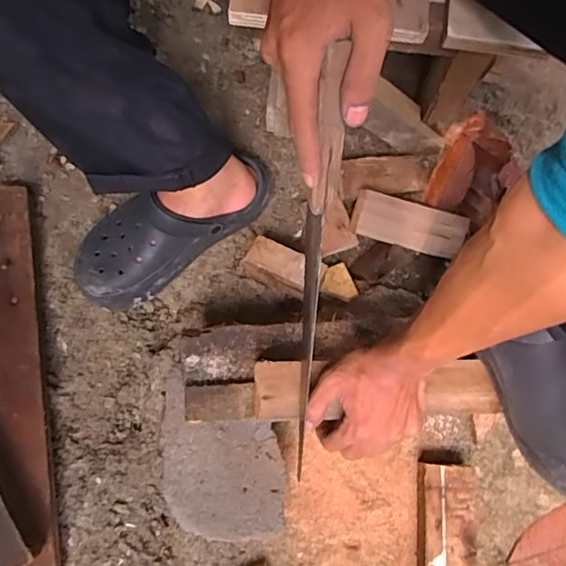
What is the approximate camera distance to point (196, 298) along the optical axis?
68.2 centimetres

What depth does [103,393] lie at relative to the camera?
67.7 cm

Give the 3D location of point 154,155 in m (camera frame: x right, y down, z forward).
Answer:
(-0.138, -0.137, 0.546)

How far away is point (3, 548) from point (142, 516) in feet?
0.518

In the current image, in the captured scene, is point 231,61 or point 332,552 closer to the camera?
point 332,552

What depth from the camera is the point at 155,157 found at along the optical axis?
0.546 meters

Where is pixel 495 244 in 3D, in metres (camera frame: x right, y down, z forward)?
(0.129, -0.023, 0.308)

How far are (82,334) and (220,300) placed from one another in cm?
19.1

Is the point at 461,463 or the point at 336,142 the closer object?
the point at 336,142

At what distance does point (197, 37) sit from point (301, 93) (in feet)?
1.718

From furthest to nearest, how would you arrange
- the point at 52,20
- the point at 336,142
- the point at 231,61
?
the point at 231,61, the point at 52,20, the point at 336,142

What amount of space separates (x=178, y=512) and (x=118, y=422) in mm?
175

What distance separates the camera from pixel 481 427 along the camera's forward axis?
0.629 m

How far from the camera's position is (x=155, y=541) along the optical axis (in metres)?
0.635

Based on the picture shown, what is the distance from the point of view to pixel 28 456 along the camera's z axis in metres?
0.600

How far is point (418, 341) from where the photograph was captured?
1.352 ft

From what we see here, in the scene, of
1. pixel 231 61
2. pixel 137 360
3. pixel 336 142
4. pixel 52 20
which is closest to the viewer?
pixel 336 142

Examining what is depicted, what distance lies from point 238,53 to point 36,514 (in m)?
0.667

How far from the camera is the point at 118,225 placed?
24.70 inches

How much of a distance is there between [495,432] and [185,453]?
1.259ft

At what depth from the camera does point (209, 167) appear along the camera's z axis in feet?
1.891

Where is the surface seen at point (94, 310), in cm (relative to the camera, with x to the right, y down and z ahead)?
(-25.4, 3.8, 68.5)

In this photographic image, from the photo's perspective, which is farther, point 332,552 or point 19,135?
point 19,135
